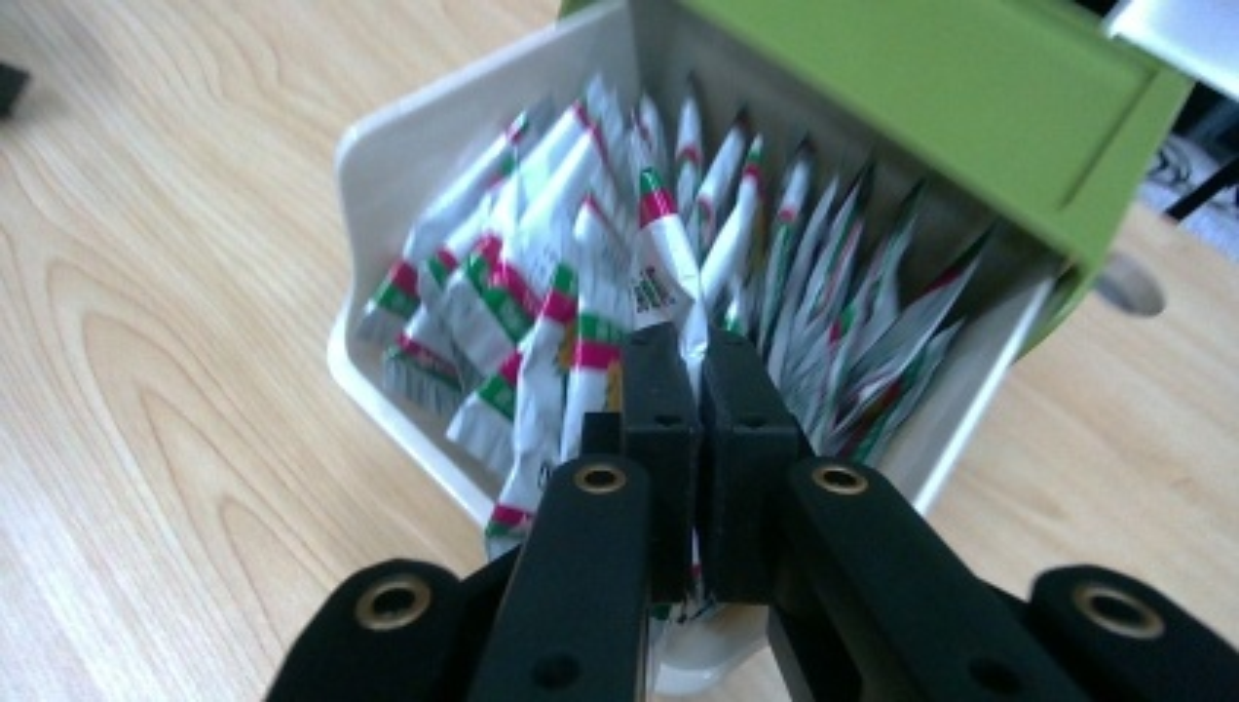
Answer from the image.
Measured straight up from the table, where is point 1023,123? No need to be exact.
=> 5 inches.
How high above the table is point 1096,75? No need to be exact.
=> 5 inches.
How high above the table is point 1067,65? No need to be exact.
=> 5 inches.
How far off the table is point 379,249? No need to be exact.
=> 3 inches.
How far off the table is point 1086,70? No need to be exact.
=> 5 inches.
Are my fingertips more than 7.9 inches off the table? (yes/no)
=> No.
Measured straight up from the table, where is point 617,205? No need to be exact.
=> 4 inches.
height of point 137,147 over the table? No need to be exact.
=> 0 inches.
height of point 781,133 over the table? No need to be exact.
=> 4 inches.
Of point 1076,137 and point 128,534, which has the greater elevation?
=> Point 1076,137.
